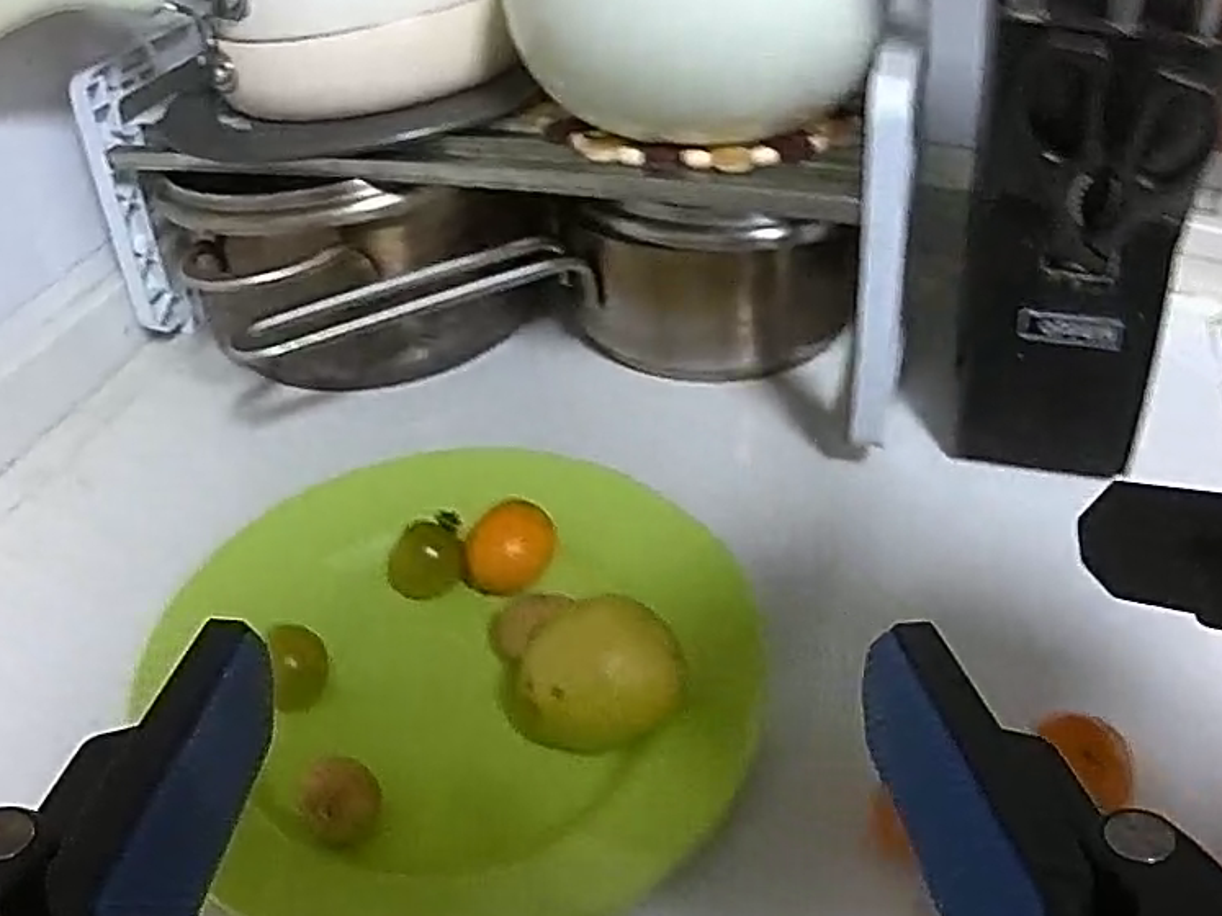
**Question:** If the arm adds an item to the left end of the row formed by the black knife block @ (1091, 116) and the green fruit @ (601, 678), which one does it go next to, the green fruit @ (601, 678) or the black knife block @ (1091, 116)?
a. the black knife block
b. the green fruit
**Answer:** b

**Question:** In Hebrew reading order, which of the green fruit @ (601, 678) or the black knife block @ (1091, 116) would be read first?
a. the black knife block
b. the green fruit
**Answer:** a

